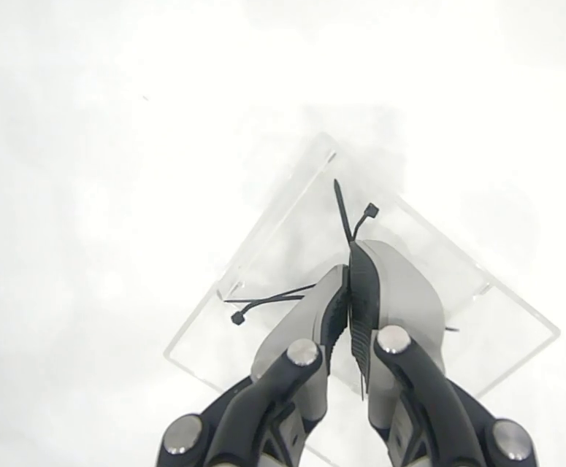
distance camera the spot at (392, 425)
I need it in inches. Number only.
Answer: 3.2
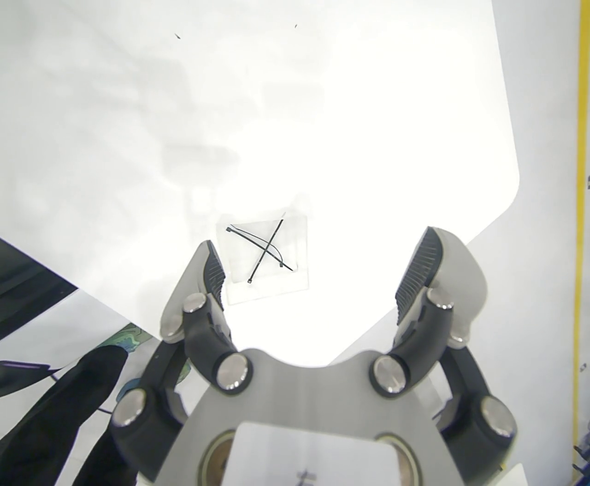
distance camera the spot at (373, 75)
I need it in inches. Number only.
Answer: 9.7
